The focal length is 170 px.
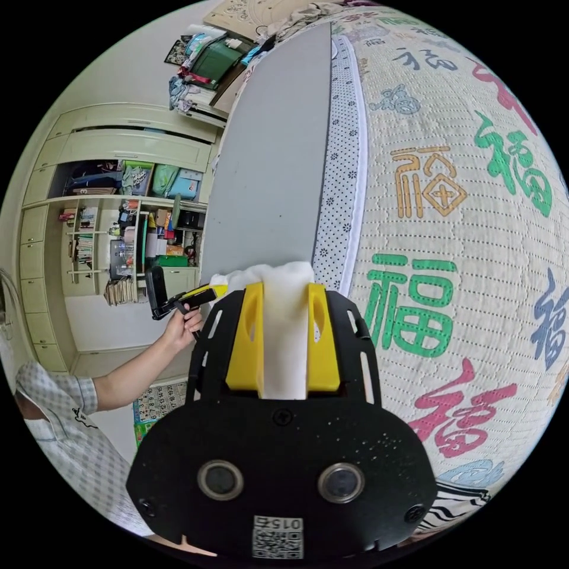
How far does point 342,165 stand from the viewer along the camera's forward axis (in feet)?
0.52

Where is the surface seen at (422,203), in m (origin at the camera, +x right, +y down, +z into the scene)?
(0.128, -0.079, 0.108)

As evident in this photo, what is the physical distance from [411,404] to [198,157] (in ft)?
7.99

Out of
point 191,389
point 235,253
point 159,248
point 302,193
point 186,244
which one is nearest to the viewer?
point 191,389

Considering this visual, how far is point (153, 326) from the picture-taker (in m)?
2.05

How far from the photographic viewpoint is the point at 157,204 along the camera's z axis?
53.61 inches

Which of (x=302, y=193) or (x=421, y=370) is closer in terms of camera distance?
(x=421, y=370)

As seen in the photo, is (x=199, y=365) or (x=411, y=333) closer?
(x=199, y=365)

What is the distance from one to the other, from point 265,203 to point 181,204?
1823 millimetres

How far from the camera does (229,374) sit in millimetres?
62

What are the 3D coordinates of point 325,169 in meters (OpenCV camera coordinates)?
(0.053, -0.151, 0.175)

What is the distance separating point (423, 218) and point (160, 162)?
2.27 meters

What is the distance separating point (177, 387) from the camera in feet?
4.81

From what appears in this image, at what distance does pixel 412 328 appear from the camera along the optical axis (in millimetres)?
125

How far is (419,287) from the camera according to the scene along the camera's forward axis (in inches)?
4.70

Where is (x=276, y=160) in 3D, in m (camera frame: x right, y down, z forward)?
(-0.012, -0.217, 0.234)

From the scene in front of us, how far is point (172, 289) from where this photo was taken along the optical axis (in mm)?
1718

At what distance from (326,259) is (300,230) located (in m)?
0.06

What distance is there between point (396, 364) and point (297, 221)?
204 mm

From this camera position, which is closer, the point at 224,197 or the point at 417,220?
the point at 417,220

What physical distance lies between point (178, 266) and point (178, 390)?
1.45m

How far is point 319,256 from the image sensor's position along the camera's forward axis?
0.19 metres

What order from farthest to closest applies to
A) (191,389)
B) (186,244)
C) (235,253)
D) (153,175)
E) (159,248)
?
(186,244)
(159,248)
(153,175)
(235,253)
(191,389)
